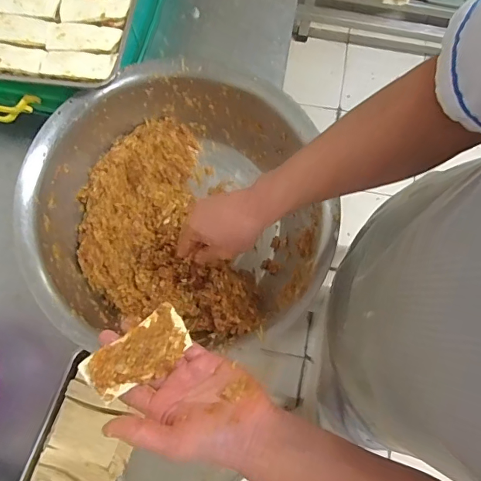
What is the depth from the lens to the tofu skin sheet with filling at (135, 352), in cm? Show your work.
Opposite edges: (94, 390), (185, 325)
True size across the line of sight: about 11.3 cm
Size in pixels = sqrt((185 - 94)^2 + (390 - 325)^2) = 112 px
Focal length: about 440 px
Distance from the camera = focal length * true size / size in pixels = 440 * 11.3 / 112 = 44.4 cm
